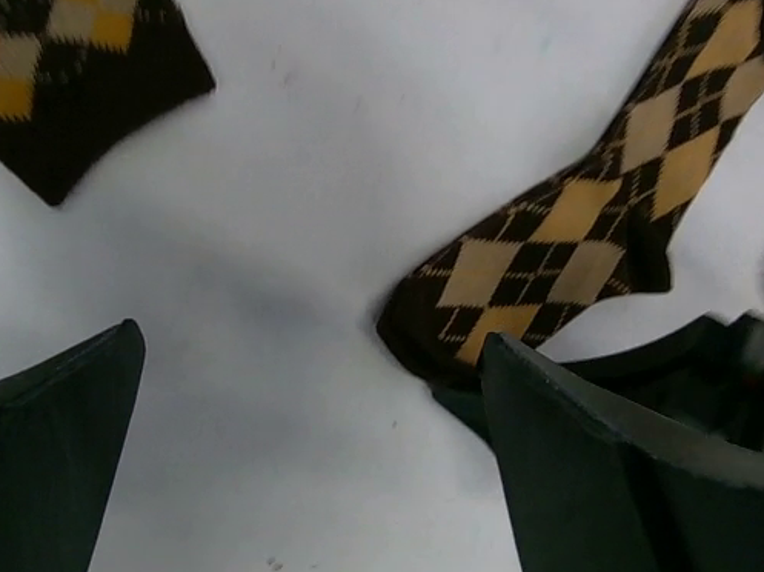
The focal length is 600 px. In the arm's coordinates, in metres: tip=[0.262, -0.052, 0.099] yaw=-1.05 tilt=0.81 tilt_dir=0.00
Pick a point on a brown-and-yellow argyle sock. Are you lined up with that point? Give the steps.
Brown-and-yellow argyle sock: pixel (20, 5)
Going straight down, the gripper lands at: (207, 269)
Error right in the picture ~ -0.058 m
Error up in the picture ~ 0.088 m
Picture right, in the arm's axes = (cos(yaw), sin(yaw)) = (cos(-1.05), sin(-1.05)) = (0.498, -0.867)
Picture up, in the arm's axes = (-sin(yaw), cos(yaw)) = (0.867, 0.498)
Move = error right * picture right + error up * picture up = -0.058 * (0.498, -0.867) + 0.088 * (0.867, 0.498) = (0.047, 0.094) m
New position = tip + move = (0.262, -0.052) + (0.047, 0.094) = (0.309, 0.042) m
Distance to move = sqrt(0.047**2 + 0.094**2) = 0.105 m
Lined up (within 0.02 m)? 0.105 >= 0.02, so no
